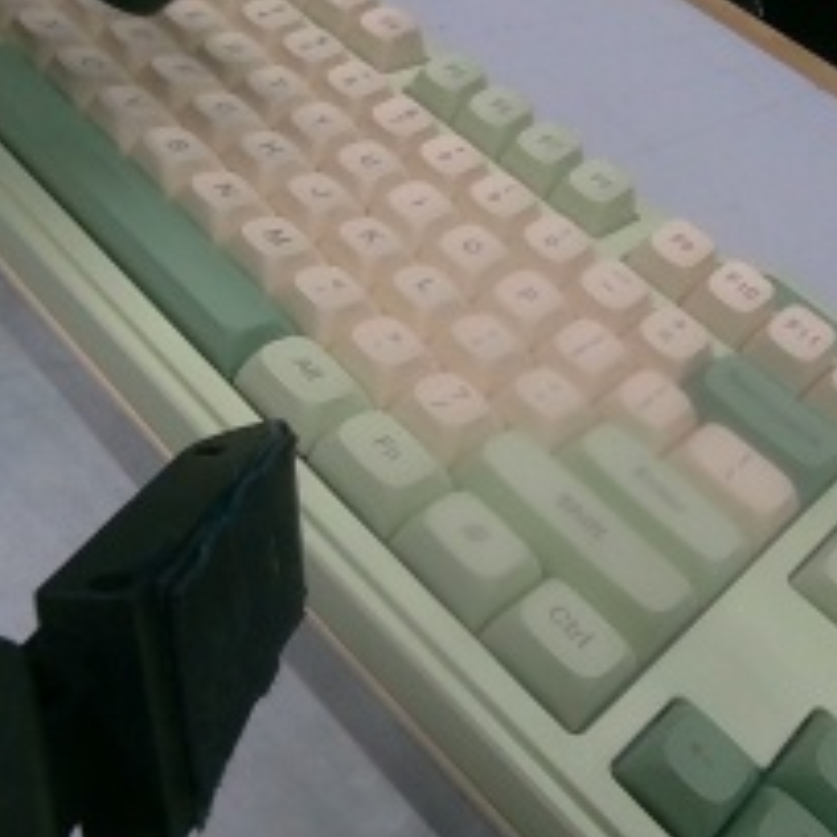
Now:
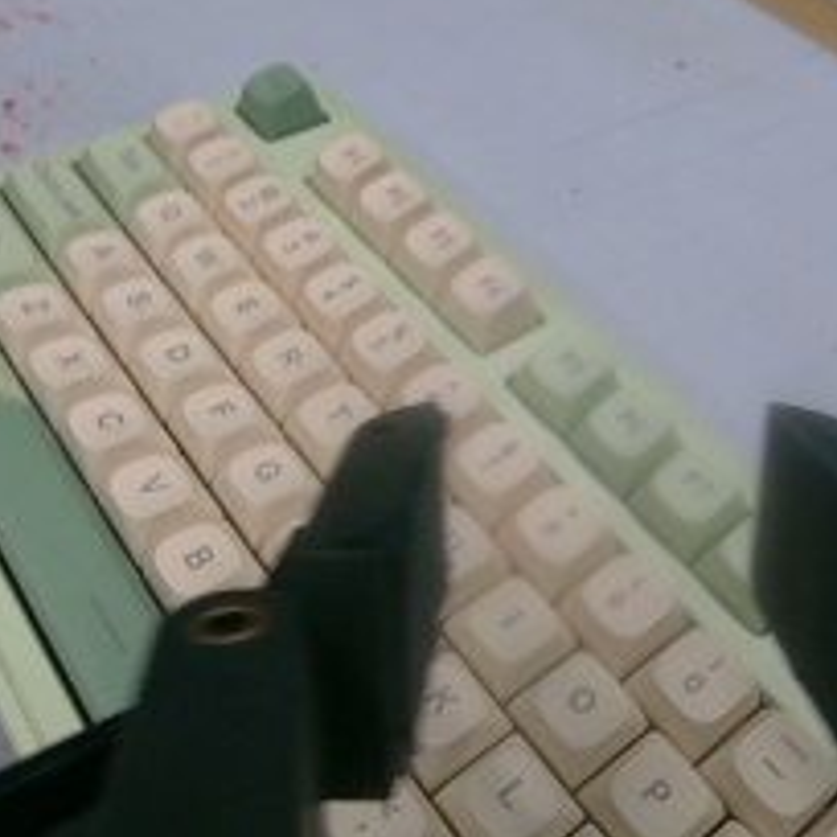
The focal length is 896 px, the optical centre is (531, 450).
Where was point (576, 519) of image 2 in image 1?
[462, 153]
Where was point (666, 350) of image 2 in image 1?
hidden
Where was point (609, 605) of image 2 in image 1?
[489, 198]
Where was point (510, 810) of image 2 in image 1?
[426, 292]
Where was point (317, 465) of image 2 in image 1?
[261, 114]
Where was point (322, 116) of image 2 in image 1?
out of view
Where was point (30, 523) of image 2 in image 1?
[34, 112]
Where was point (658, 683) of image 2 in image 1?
[526, 239]
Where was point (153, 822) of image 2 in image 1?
on the gripper
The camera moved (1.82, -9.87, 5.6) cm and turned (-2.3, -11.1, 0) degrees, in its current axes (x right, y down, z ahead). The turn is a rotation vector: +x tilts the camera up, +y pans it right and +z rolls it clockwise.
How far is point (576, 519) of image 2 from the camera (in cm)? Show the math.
Same point in image 1: (462, 153)
Lens distortion: small
Without the rotation = (462, 153) rotated by (2.3, 11.1, 0) degrees = (636, 111)
Disparity in y = 111 − 519 = -408 px
Pixels from centre = 111 − 450 = -339 px
Depth = (focal length × move down − pixels from centre × move ahead) / disparity = (896 × (-9.87) − (-339) × 5.6) / (-408) = (-8843.52 − (-1898.4)) / (-408) = -6945.12 / (-408) = 17.0 cm
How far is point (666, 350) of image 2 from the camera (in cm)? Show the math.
Same point in image 1: hidden, so can't triangulate
Depth ≈ 25.4 cm
